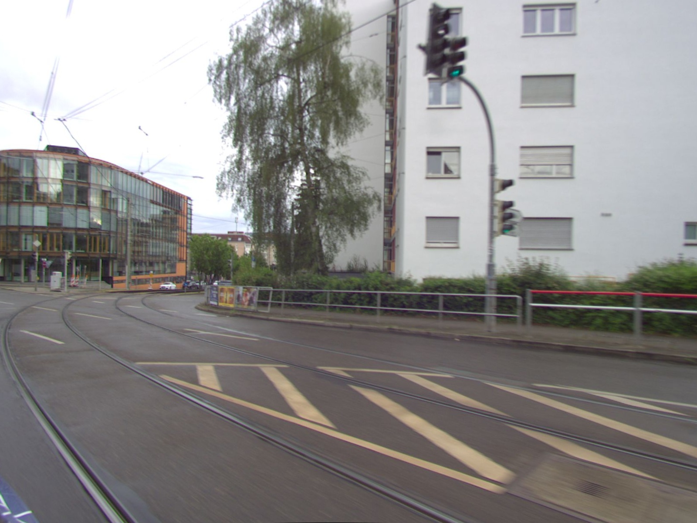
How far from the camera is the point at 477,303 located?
43.7 feet

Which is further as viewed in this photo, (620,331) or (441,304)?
(441,304)

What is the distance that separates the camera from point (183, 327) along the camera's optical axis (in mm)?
11319

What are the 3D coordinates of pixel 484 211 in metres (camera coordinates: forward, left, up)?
(17.49, -5.40, 1.95)

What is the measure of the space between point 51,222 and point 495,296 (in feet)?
202

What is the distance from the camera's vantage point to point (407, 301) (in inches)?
577

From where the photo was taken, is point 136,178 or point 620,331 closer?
point 620,331

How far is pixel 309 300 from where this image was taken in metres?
14.6

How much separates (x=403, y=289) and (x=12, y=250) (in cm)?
6276

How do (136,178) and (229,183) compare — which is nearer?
(229,183)

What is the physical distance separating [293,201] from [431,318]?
35.5 feet

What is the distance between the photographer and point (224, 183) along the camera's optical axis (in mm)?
21755

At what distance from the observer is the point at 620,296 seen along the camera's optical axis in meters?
10.9

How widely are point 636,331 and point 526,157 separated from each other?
9204 mm

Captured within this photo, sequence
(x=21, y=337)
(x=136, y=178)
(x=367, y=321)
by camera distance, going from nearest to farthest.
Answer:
1. (x=21, y=337)
2. (x=367, y=321)
3. (x=136, y=178)

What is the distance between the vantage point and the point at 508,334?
997 centimetres

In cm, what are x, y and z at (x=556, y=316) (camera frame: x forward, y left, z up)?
(1196, -561, -145)

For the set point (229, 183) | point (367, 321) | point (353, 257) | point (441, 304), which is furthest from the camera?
point (353, 257)

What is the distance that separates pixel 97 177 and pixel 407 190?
5801cm

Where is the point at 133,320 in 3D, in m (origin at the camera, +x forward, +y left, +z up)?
(12.78, 6.42, -1.73)

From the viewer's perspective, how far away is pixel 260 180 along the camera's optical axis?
21.4 metres

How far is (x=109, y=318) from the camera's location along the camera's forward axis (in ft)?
43.1

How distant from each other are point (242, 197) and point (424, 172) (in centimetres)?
919
